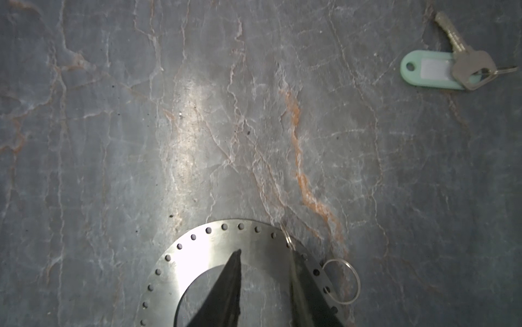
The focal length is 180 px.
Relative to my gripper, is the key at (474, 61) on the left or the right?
Right.
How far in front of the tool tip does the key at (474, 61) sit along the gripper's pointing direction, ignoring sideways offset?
0.067 m.
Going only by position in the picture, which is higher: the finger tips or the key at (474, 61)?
The key at (474, 61).
